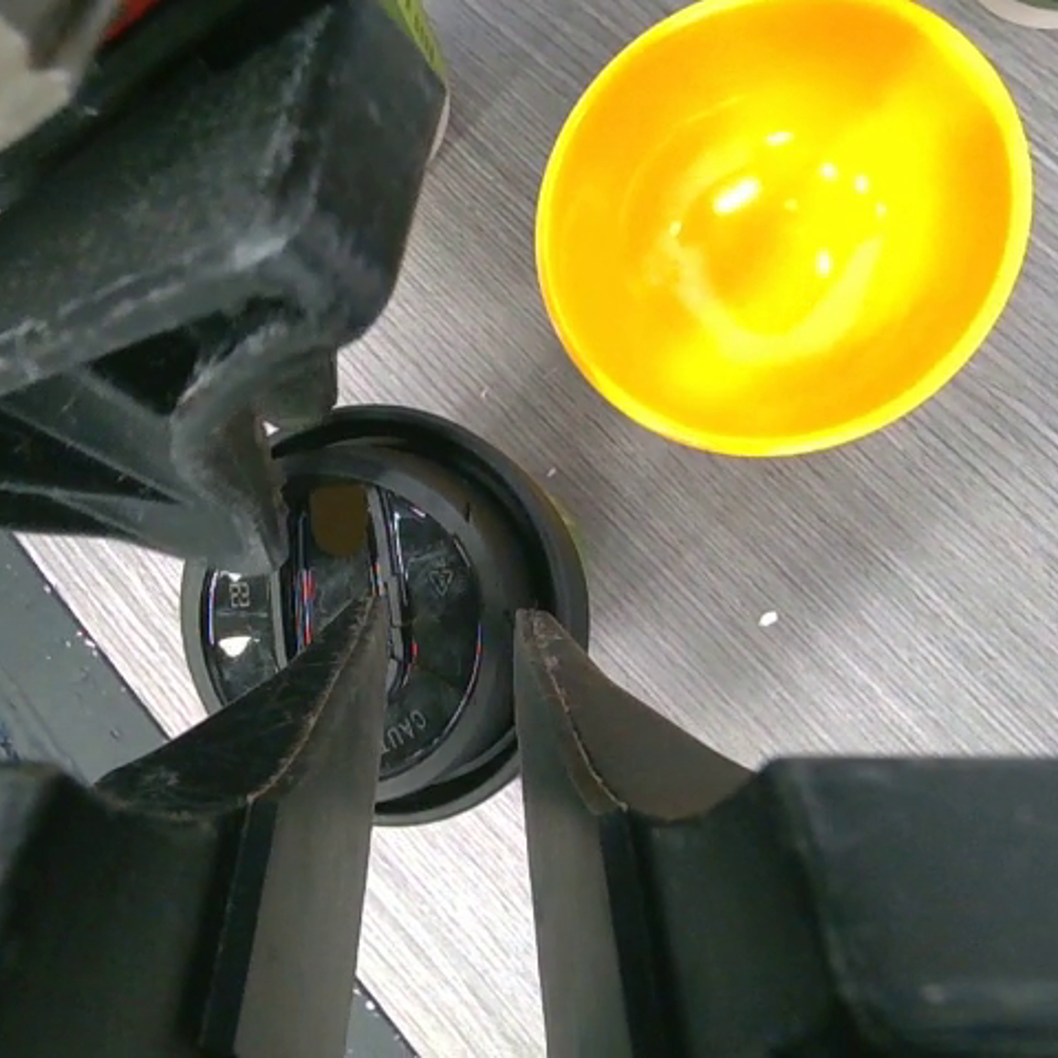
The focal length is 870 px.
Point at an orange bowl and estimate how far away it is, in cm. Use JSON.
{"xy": [785, 223], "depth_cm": 23.7}
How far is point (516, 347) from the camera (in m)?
0.281
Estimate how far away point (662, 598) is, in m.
0.270
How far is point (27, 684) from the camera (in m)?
0.340
